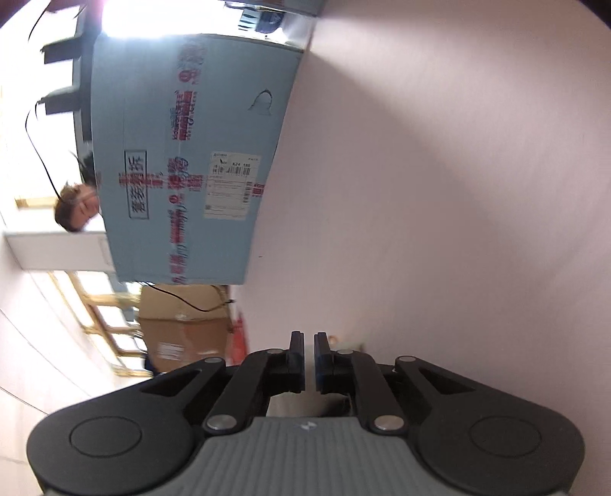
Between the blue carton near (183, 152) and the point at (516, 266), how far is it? Approximately 0.415 meters.
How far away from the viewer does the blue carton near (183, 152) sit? Somewhere near 0.363 meters.
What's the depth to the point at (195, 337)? Approximately 0.839 meters.
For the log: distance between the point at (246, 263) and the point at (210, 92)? That's roughly 0.344 meters.
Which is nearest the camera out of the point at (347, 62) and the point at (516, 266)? The point at (516, 266) is closest.
